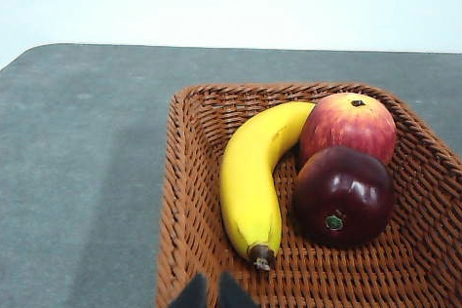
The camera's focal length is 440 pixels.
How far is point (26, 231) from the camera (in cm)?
31.6
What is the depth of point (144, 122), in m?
0.47
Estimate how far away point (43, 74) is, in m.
0.58
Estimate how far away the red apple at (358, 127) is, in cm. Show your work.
Actual size ≈ 6.7 cm
Edges: (303, 127), (396, 128)
Size in the image = √((396 − 303)² + (128 − 127)²) = 93 px
Depth = focal length × actual size ÷ size in the image = 440 × 6.7 ÷ 93 = 31.7 cm
